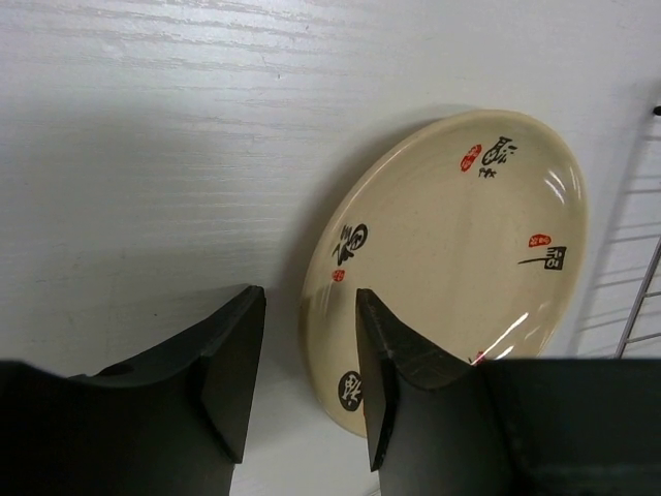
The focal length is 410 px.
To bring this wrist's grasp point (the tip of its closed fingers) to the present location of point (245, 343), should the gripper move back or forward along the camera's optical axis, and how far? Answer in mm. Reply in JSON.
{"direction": "back", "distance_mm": 36}

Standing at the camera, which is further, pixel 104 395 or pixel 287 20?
pixel 287 20

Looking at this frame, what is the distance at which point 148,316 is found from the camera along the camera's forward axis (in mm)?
139

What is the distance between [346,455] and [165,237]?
146mm

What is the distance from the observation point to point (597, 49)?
0.596ft

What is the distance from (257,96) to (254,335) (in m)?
0.076

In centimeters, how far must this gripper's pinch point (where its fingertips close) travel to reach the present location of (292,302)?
1.3

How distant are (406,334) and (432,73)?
104 mm

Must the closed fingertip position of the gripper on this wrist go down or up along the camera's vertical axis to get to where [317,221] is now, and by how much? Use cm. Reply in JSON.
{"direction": "up", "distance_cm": 2.8}

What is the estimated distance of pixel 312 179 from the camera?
5.75 inches

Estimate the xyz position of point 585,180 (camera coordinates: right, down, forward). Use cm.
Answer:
(13.7, -3.7, 21.0)

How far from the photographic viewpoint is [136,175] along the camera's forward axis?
122mm

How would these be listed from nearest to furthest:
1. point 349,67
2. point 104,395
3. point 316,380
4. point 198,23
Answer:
point 104,395 → point 198,23 → point 349,67 → point 316,380

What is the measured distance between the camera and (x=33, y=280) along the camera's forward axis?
120mm

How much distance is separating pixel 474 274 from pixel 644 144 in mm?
129

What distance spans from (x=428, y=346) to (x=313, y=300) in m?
0.065

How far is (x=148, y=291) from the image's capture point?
0.445ft

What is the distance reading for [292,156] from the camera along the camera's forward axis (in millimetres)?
140

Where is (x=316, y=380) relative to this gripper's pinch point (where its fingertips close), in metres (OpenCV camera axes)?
(0.003, 0.034, 0.009)

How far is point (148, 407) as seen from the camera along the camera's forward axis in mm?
54

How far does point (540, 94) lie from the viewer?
0.580 ft

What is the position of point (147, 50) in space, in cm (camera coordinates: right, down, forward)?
(-4.9, -5.6, 11.2)

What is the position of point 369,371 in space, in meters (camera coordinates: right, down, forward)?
(0.011, 0.029, 0.097)

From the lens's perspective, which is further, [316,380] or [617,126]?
[617,126]

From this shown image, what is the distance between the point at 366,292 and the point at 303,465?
11.1 centimetres

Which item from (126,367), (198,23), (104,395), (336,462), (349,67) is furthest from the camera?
(336,462)

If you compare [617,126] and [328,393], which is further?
[617,126]
